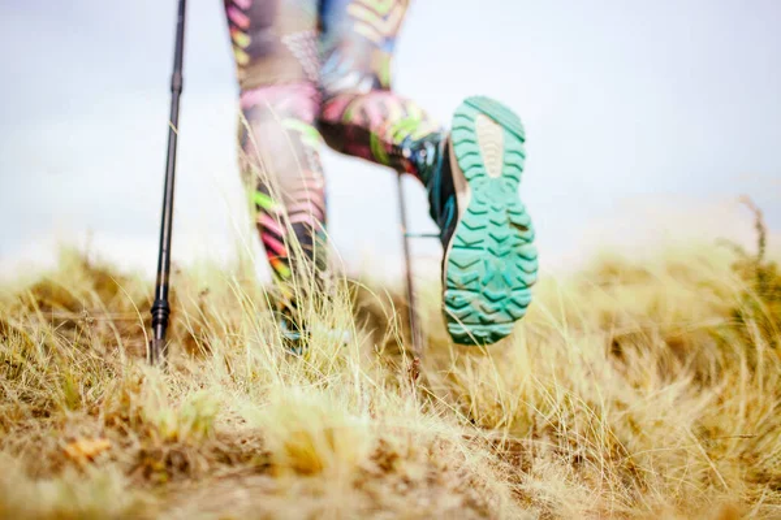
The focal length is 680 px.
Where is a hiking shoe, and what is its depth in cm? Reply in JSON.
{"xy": [483, 224], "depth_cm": 80.5}
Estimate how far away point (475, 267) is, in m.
0.793
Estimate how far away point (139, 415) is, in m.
0.540
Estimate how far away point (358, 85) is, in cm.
92.3
